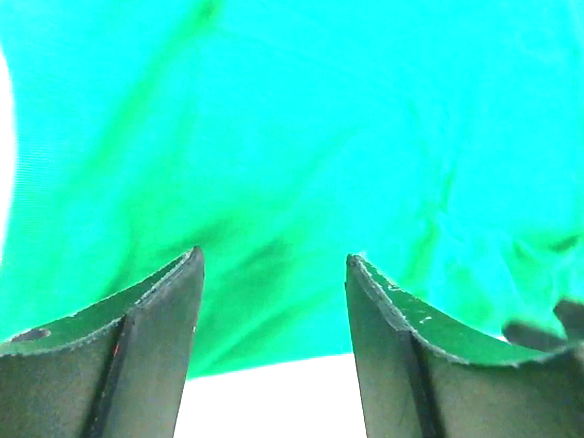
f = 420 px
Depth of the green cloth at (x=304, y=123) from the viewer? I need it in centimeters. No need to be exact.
approximately 23 cm
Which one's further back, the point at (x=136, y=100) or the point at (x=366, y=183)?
the point at (x=366, y=183)
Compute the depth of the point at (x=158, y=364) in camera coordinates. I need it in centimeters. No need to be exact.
approximately 10 cm
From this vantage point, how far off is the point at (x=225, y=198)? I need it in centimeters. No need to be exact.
approximately 22 cm
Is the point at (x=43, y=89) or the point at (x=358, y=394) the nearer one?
the point at (x=43, y=89)
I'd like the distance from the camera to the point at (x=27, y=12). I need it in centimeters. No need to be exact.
approximately 16 cm
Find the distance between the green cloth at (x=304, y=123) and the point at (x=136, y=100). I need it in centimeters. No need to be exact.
approximately 9 cm
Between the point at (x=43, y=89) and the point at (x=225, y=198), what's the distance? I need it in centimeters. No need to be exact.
approximately 9 cm
